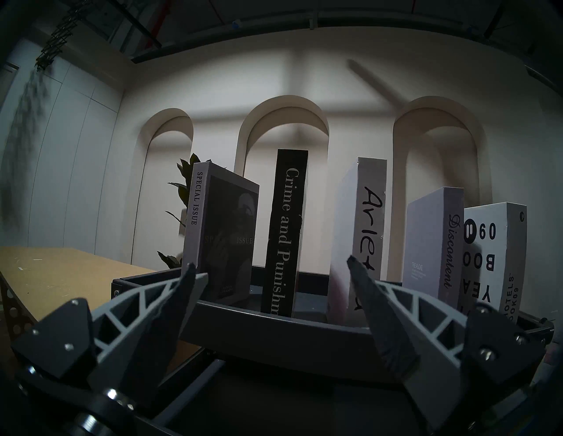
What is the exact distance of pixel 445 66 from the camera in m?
1.485

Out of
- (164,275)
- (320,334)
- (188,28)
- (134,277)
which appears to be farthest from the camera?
(188,28)

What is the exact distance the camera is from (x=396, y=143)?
172.7 centimetres

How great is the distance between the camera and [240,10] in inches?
123.54

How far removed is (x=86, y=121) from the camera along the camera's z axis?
75.38 inches

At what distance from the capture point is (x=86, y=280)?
63.3 cm

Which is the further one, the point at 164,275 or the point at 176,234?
the point at 176,234

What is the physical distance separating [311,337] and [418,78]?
7.098 feet

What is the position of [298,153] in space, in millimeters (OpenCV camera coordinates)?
(25, -85, 276)

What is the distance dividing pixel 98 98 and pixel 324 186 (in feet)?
8.775

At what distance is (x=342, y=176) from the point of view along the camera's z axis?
162.6 cm

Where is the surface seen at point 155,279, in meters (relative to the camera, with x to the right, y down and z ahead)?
(-0.221, 0.108, 0.365)

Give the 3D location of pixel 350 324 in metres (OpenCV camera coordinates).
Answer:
(0.094, 0.137, 0.269)

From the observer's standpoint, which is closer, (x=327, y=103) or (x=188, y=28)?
(x=327, y=103)

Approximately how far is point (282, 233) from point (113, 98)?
3.128 metres

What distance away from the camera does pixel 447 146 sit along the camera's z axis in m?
1.614

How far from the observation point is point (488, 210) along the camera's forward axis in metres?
0.241

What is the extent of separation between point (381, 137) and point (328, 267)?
1.077 meters

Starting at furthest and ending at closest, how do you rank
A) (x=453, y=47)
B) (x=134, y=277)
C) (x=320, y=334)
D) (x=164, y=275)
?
(x=453, y=47), (x=164, y=275), (x=134, y=277), (x=320, y=334)

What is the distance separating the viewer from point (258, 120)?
206.3 cm

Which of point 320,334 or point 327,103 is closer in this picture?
point 320,334

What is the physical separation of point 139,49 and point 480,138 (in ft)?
15.208

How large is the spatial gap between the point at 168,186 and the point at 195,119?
2.493ft
